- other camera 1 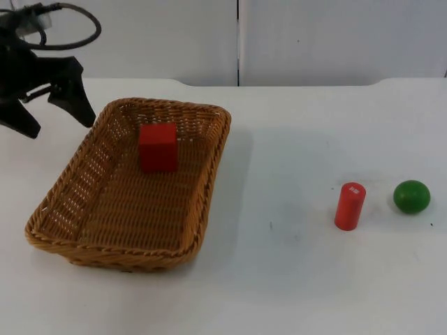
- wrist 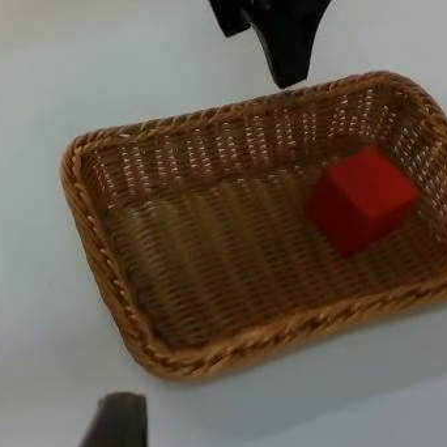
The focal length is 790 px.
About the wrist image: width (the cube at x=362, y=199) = 0.069 m
